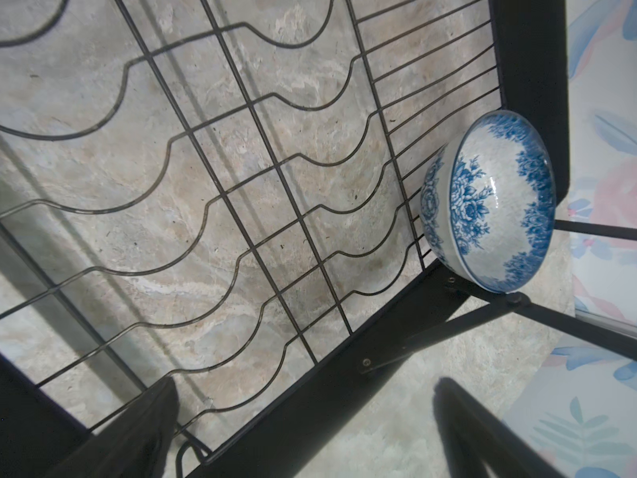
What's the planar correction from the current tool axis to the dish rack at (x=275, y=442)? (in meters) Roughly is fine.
left by 0.02 m, then down by 0.09 m
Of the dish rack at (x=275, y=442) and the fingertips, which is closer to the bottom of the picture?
the dish rack at (x=275, y=442)
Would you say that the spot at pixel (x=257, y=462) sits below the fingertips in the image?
yep
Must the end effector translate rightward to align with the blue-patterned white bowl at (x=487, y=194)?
yep
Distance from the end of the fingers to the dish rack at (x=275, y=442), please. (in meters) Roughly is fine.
0.09 m
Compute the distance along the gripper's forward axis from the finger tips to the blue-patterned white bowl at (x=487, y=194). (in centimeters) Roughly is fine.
16 cm
